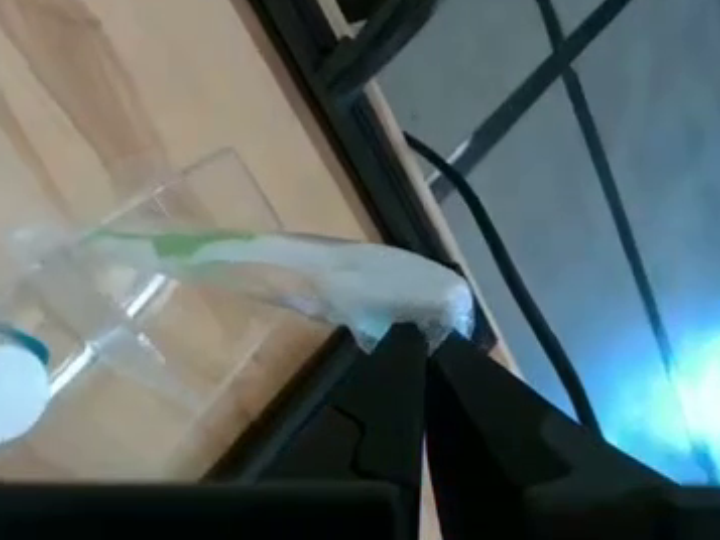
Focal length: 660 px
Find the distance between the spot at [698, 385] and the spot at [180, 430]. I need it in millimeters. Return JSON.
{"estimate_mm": 2804}
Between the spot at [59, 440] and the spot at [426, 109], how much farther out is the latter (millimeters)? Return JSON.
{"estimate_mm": 1270}
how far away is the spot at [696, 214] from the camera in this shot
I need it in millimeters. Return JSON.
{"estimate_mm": 2500}
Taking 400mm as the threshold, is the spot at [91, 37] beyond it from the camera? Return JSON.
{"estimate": false}
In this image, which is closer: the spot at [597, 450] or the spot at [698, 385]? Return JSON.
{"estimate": "spot at [597, 450]"}
